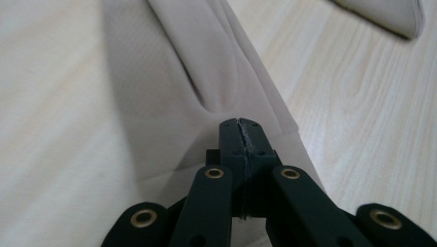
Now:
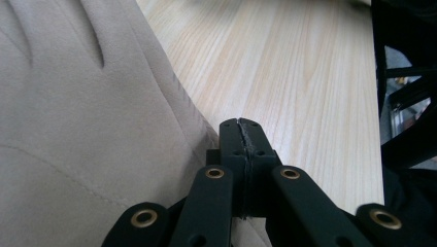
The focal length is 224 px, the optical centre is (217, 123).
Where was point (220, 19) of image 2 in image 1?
out of view
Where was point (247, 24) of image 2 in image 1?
out of view
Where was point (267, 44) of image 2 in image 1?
out of view
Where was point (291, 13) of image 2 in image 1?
out of view
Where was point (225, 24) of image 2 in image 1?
out of view
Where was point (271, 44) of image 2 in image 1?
out of view
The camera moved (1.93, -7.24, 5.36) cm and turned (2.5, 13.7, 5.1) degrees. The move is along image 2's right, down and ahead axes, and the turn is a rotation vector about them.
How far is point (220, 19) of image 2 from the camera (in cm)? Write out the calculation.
In image 1: out of view, so can't triangulate
Depth ≈ 17.0 cm
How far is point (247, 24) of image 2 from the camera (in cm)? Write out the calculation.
In image 1: out of view, so can't triangulate
Depth ≈ 17.7 cm
